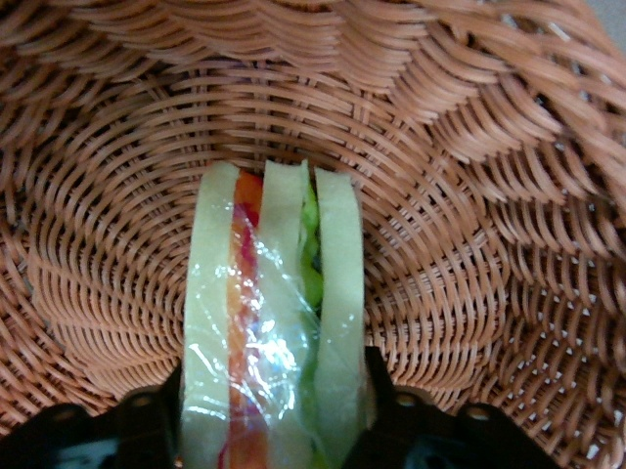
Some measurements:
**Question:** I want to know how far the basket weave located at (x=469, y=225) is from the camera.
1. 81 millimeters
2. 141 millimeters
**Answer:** 2

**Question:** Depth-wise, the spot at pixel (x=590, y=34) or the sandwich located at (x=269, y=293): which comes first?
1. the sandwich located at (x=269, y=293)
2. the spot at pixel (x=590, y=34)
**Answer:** 2

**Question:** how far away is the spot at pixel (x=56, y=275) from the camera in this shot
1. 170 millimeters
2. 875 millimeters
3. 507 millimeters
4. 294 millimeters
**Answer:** 1

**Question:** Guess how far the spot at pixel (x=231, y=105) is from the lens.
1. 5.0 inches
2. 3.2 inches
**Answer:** 1

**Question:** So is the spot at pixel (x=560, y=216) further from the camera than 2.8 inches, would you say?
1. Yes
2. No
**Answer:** 1

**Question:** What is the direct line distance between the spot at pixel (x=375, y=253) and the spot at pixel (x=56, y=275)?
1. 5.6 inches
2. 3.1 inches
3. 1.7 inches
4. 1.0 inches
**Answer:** 1

